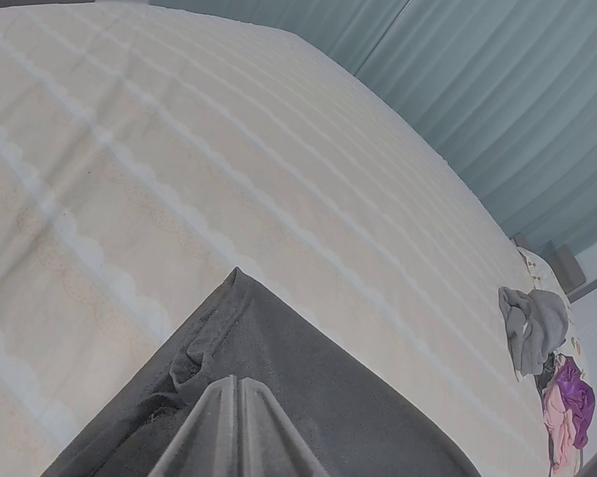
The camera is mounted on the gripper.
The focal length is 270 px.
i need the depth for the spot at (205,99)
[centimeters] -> 29.6cm
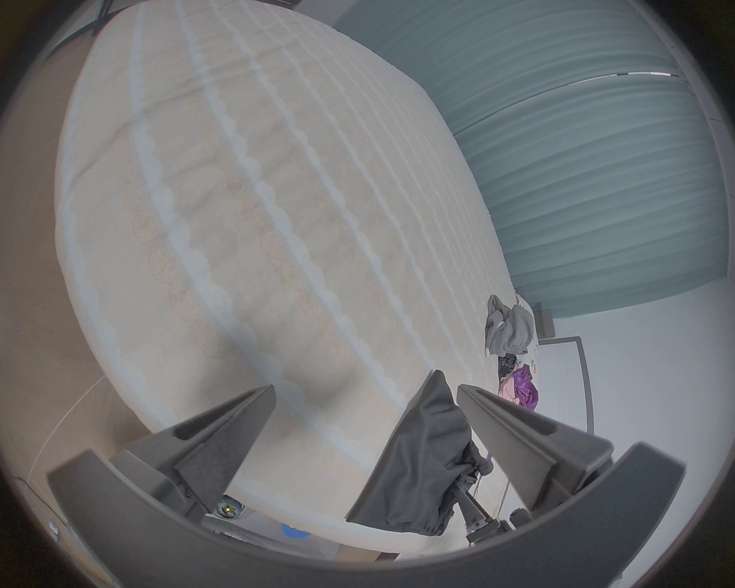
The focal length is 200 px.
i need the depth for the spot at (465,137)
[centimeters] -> 108.0cm
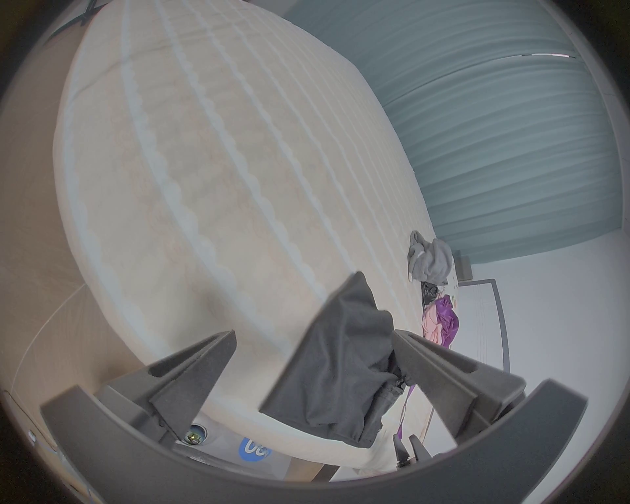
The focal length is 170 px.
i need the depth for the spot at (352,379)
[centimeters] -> 19.0cm
